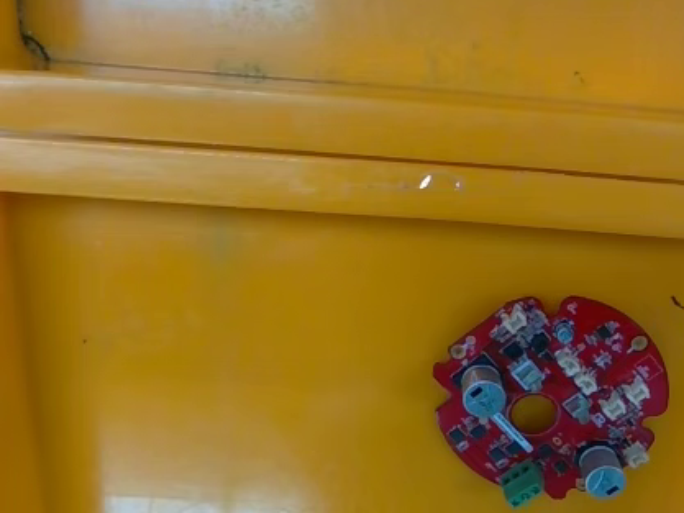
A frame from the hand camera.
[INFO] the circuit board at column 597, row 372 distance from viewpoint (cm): 25.2
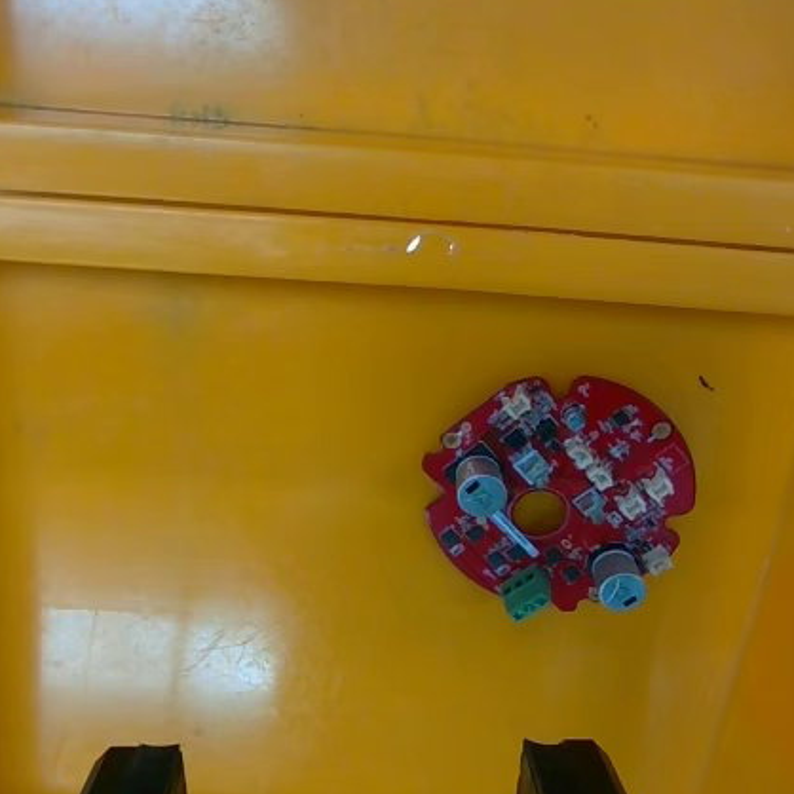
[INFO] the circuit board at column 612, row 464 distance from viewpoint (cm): 25.1
